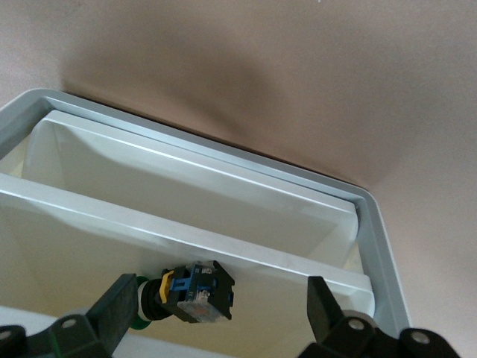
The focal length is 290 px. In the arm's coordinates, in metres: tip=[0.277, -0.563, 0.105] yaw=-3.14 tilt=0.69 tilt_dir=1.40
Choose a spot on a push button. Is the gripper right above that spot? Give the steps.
Push button: at (195, 291)
Where the gripper would land: (229, 255)
Offset right in the image ~ -0.021 m
Offset up in the image ~ -0.024 m
Image right, in the arm's axes = (cos(yaw), sin(yaw)) = (cos(-3.14), sin(-3.14)) = (-1.000, -0.002)
Image up, in the arm's axes = (-sin(yaw), cos(yaw)) = (0.002, -1.000)
Move = offset right * image right + offset up * image up = -0.021 * (-1.000, -0.002) + (-0.024) * (0.002, -1.000) = (0.021, 0.024) m
Goal = tip + move = (0.277, -0.563) + (0.021, 0.024) = (0.298, -0.539) m
Length of the move = sqrt(0.021**2 + 0.024**2) = 0.032 m
Lined up (within 0.02 m)? 0.032 >= 0.02, so no
